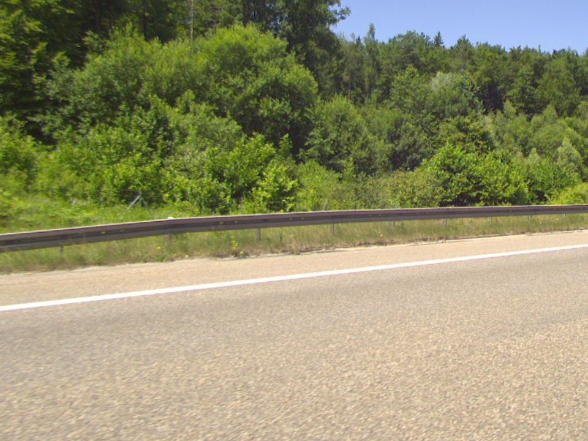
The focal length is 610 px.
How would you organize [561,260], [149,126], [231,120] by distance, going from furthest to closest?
[231,120] > [149,126] > [561,260]

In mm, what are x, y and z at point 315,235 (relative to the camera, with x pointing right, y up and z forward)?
(545, -341, 14470)

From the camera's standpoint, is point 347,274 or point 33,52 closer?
point 347,274

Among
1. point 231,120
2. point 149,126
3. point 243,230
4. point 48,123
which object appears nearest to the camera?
point 243,230

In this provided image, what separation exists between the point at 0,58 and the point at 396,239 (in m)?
36.6

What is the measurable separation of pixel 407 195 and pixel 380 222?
54.0 feet

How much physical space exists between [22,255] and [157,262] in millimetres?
2168

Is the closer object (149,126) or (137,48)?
(149,126)

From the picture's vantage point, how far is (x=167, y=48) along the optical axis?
4192 centimetres

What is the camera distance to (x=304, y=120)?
144ft

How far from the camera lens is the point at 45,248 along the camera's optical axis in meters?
12.3

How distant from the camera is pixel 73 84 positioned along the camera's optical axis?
131 feet

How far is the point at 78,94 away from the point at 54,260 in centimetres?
3136

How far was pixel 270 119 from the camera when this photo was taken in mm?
42841

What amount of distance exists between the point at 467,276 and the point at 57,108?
3795cm

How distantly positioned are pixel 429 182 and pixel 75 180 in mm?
17013

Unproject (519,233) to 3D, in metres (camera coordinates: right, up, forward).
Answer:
(6.78, -0.42, 17.55)

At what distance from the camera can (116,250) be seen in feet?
40.0

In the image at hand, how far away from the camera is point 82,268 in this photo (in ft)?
37.5

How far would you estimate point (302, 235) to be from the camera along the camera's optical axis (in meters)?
14.4

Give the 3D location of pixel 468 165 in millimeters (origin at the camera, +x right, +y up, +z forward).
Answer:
(9792, 2917, 33045)

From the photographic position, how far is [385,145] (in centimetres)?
5267

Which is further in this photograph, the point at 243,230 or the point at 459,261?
the point at 243,230
